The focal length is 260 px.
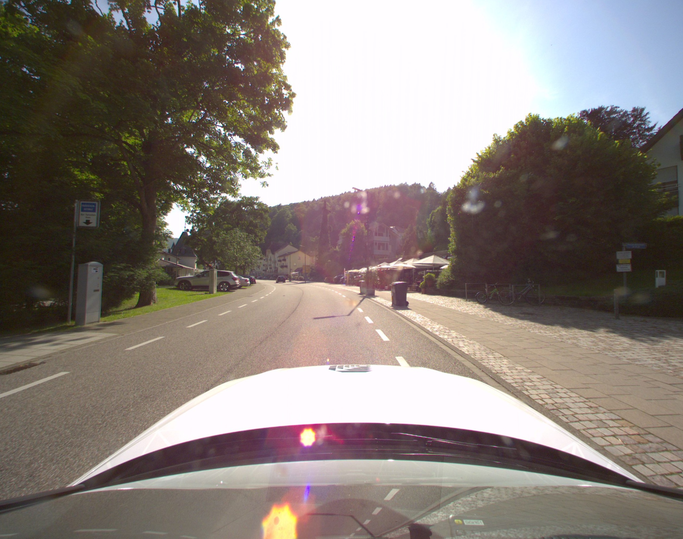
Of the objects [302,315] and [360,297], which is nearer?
[302,315]

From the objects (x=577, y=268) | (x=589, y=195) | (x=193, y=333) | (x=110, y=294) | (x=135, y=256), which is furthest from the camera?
(x=577, y=268)

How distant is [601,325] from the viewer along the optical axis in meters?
6.39

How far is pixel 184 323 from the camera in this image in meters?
7.77

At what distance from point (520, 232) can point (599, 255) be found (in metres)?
3.52

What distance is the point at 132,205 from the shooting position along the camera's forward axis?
12590 mm

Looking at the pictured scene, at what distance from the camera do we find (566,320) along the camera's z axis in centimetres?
721

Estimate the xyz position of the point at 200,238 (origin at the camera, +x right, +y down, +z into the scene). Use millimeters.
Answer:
(-34873, -7036, 61342)

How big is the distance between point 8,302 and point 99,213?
297 centimetres

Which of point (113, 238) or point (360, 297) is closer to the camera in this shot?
point (113, 238)

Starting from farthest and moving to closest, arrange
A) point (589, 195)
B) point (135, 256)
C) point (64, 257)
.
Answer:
point (589, 195) > point (135, 256) > point (64, 257)

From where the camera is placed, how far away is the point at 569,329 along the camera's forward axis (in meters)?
6.17

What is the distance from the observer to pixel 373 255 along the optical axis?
60.3 metres

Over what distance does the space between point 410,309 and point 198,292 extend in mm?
15774

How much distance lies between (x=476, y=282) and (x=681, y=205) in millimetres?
16914

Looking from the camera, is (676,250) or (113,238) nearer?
(113,238)

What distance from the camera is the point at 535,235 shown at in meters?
12.9

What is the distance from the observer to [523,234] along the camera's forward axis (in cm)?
1278

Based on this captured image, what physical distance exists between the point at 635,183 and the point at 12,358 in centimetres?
2041

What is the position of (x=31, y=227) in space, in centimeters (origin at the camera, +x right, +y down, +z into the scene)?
(-838, -107, 679)

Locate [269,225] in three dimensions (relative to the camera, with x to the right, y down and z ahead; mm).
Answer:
(-17939, -9705, 59572)

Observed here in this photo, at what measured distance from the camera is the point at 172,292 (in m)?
17.5

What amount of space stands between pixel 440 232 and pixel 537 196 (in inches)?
1481
